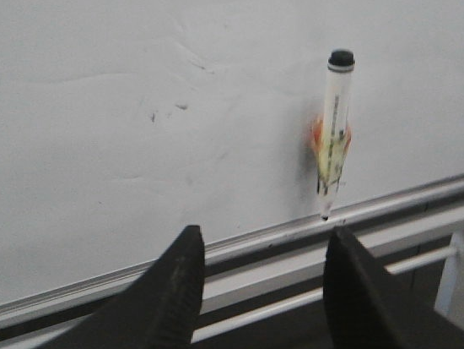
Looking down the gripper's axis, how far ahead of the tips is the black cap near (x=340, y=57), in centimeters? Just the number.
13.6
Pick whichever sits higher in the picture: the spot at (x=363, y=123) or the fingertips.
the spot at (x=363, y=123)
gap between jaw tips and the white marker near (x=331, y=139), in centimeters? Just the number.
15.4
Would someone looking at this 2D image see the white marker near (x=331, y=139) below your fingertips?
no
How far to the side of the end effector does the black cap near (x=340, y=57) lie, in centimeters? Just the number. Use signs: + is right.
+4.3
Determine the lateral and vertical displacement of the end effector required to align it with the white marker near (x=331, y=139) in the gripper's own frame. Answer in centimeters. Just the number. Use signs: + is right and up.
[+4.3, -2.1]
